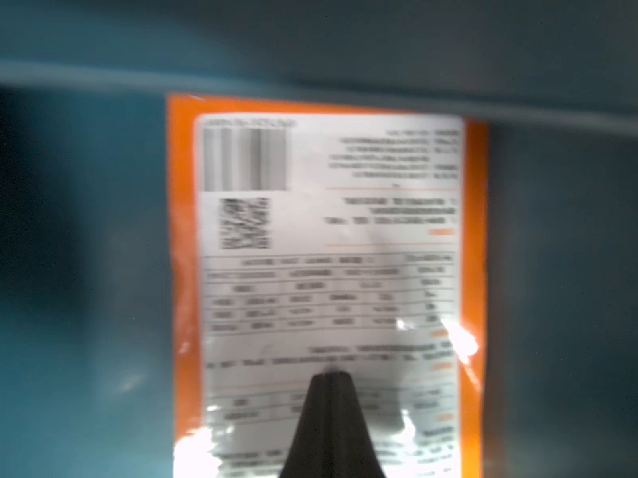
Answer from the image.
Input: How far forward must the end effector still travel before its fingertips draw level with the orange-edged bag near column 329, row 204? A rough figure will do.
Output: 19 millimetres
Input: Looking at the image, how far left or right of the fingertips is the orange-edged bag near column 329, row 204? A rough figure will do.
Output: right: 1 millimetre
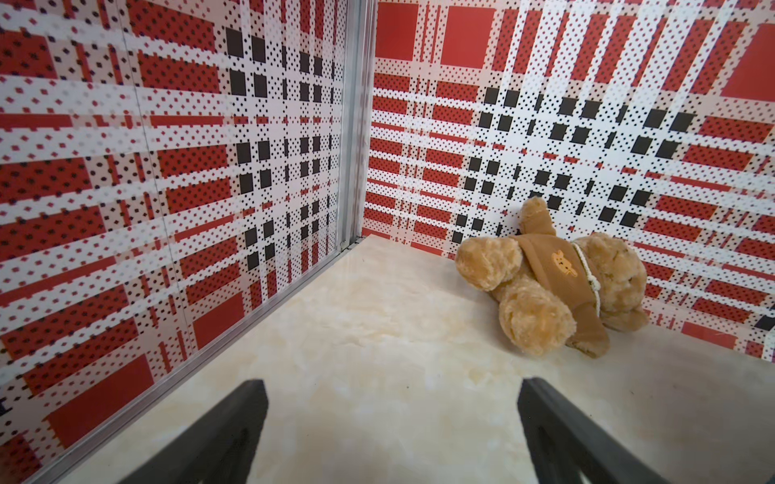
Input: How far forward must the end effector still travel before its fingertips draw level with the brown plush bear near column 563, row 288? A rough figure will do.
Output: 218 millimetres
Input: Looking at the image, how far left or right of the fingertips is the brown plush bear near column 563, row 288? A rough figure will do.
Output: right: 222 millimetres
